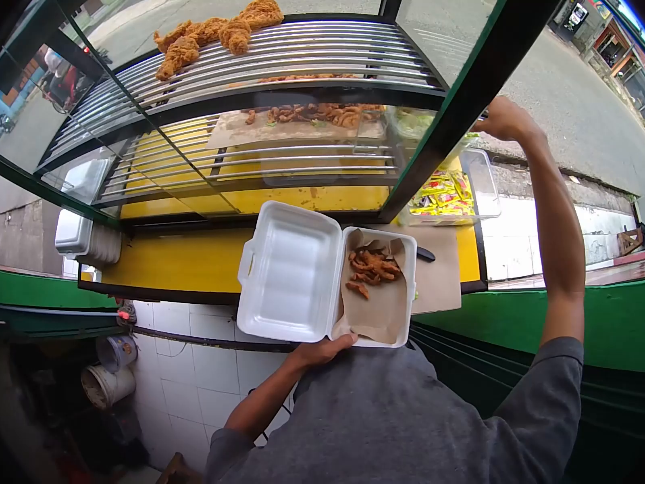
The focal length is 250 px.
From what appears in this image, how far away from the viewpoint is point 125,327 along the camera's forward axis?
3.821 feet

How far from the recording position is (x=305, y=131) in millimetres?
448

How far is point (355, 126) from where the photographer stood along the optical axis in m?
0.45

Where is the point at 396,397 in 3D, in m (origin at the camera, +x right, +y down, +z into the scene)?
(0.086, 0.181, 0.238)

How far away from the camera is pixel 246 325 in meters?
0.31

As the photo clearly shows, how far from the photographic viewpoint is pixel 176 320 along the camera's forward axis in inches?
50.66

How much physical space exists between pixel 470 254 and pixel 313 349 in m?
0.41

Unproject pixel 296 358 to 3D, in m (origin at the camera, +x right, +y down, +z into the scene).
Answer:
(-0.041, 0.184, 0.363)

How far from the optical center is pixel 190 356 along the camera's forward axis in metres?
1.26

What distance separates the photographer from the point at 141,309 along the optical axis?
1275 millimetres

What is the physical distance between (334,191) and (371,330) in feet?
0.92

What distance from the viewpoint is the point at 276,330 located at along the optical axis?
0.33 metres

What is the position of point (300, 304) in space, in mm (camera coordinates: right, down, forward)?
(-33, 93, 362)

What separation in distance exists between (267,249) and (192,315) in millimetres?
1236

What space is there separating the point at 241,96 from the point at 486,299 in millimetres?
790

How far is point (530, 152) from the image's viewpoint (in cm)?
22.1
